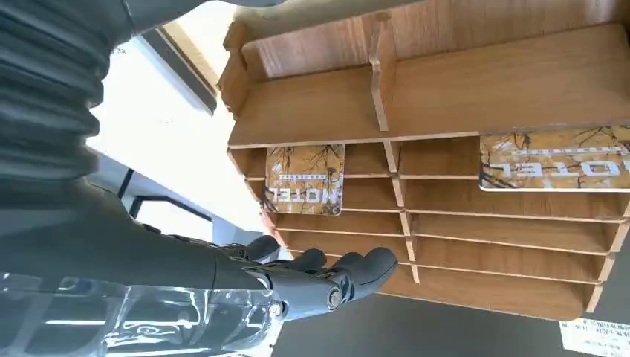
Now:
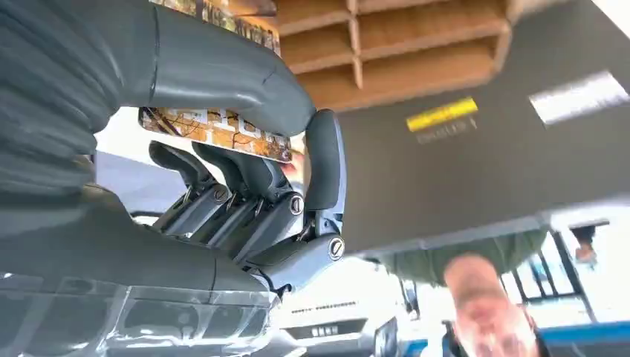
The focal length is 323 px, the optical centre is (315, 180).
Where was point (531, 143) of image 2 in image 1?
out of view
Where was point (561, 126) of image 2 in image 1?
out of view
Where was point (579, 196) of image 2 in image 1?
out of view
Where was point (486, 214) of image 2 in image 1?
out of view
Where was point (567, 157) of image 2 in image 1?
out of view
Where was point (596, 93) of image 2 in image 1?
out of view
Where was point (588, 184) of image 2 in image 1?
out of view
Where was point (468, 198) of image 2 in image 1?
out of view
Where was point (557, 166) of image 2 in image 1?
out of view
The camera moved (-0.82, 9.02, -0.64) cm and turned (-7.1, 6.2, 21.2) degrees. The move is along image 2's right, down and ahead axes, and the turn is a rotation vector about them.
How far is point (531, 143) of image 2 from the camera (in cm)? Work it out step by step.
Same point in image 1: out of view, so can't triangulate
Depth ≈ 28.0 cm
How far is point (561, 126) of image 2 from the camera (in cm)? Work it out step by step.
Same point in image 1: out of view, so can't triangulate
Depth ≈ 27.2 cm
